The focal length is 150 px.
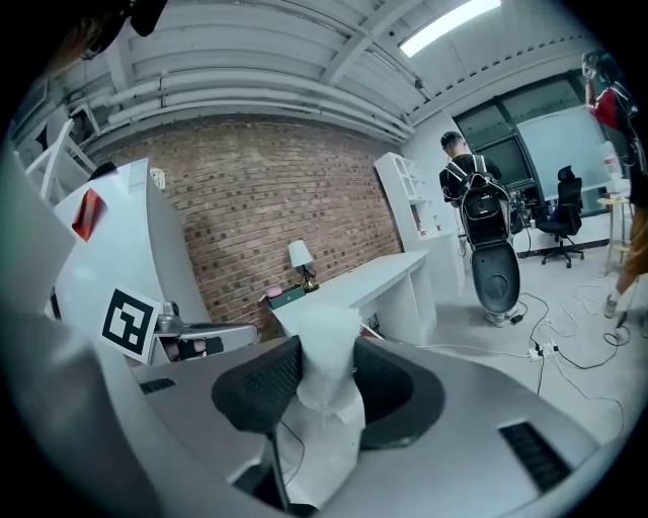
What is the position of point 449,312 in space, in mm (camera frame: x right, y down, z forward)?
(1383, 592, 1408)

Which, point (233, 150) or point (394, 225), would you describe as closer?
point (233, 150)

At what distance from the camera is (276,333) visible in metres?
1.100

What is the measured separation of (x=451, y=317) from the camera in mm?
1315

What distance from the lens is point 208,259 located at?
0.911m

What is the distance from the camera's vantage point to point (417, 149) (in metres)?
2.335

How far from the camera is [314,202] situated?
1412 millimetres

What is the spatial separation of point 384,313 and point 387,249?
875 mm

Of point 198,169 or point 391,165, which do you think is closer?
point 198,169

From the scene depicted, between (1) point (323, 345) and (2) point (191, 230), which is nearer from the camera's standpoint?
(1) point (323, 345)

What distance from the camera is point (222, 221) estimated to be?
982mm

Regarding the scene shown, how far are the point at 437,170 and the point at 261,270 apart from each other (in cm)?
324.7

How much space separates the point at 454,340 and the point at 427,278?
610 millimetres

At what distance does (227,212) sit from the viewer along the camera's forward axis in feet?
3.299

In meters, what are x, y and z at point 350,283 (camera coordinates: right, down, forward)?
(0.169, 0.168, 1.053)

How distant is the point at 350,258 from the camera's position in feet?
5.133

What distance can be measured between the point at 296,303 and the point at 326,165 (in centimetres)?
147.0

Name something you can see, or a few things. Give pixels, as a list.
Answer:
- desk (376, 275)
